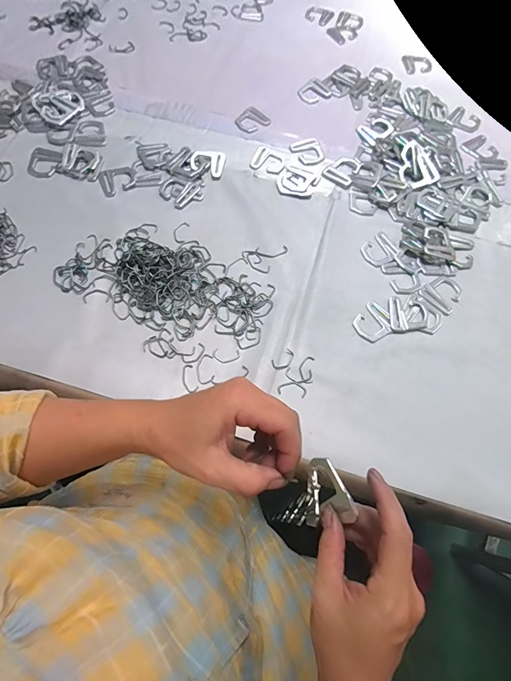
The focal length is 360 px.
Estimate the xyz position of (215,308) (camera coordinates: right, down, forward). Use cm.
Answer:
(-5.1, -4.2, 46.0)

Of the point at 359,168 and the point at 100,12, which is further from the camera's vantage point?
the point at 100,12

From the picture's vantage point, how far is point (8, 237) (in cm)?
48.8

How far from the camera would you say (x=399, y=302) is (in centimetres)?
46.7

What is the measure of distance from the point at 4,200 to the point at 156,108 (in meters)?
0.28

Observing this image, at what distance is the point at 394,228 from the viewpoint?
1.676ft

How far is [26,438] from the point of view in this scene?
0.876 feet

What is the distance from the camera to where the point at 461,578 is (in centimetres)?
117.4

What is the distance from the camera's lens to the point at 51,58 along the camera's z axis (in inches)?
24.25

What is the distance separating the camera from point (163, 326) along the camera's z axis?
450 millimetres

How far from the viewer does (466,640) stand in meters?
1.09

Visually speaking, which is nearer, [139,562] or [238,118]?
[139,562]

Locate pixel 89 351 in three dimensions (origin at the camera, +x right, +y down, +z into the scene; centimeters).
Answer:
(-20.1, 1.3, 43.0)

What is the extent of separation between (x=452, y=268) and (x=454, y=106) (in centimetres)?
32.9

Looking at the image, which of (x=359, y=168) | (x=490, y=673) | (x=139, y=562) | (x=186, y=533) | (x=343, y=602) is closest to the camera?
(x=343, y=602)

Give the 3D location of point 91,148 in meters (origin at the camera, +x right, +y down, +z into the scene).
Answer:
(-0.254, -0.296, 0.550)

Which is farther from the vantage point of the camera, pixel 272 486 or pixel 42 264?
pixel 42 264

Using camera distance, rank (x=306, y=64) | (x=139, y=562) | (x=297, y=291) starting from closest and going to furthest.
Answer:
(x=139, y=562) → (x=297, y=291) → (x=306, y=64)

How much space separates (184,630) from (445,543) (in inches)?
43.60

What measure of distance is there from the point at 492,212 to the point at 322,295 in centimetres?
29.7

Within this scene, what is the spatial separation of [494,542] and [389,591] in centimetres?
99.6

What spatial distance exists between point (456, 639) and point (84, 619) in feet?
4.61

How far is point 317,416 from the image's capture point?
0.41 meters
